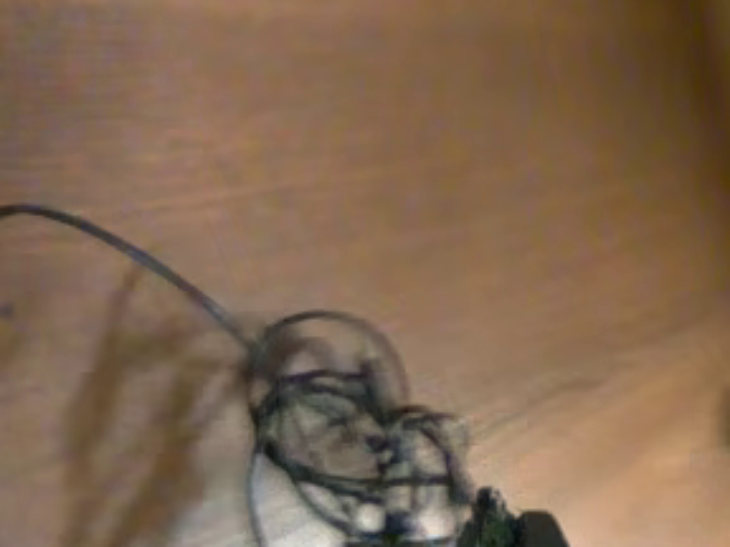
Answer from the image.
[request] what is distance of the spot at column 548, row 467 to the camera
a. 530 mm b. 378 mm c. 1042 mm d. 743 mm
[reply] a.
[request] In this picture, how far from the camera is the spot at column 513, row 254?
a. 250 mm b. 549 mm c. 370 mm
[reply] b.
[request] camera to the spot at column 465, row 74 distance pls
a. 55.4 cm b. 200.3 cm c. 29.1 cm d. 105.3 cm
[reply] a.
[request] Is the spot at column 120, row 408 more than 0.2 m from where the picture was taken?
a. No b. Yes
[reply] b.
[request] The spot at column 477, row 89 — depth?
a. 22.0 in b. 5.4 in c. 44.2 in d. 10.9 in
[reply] a.
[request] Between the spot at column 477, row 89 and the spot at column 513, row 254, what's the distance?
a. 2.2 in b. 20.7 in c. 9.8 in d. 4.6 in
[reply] d.
